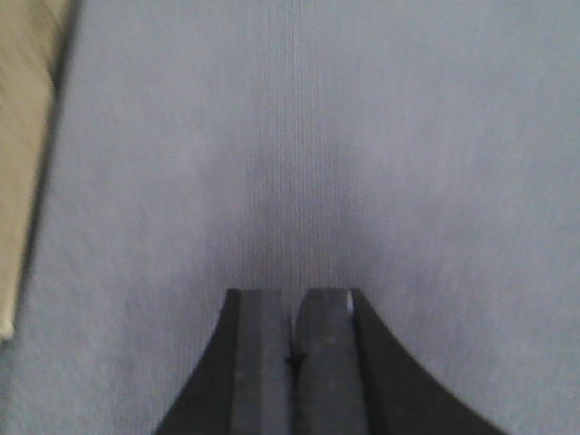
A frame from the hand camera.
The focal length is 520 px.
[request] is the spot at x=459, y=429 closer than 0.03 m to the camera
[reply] no
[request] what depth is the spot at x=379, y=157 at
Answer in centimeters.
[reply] The camera is 29.4 cm from the spot at x=379, y=157.
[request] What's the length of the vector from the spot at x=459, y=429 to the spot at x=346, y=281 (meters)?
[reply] About 0.213 m, straight-line.
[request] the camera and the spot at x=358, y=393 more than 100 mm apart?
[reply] no
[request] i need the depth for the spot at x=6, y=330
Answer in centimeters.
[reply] Somewhere near 27.9 cm.
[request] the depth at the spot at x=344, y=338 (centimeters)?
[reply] Estimated at 9.5 cm.
